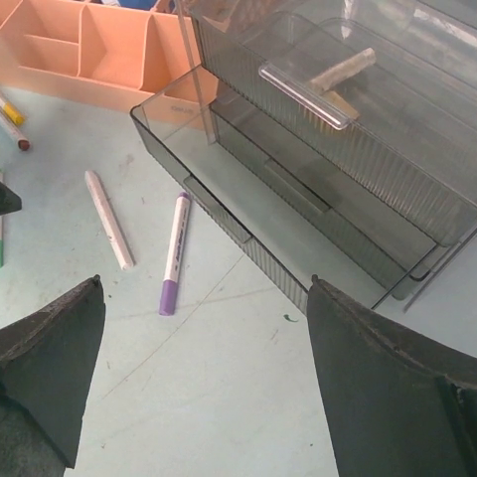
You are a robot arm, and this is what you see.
Quick check: is the hand left or right of the purple marker seen at <183, 203> in the frame? right
Which direction, right or left, gets the purple marker seen at <183, 203> over to the white marker seen at <92, 181>? left
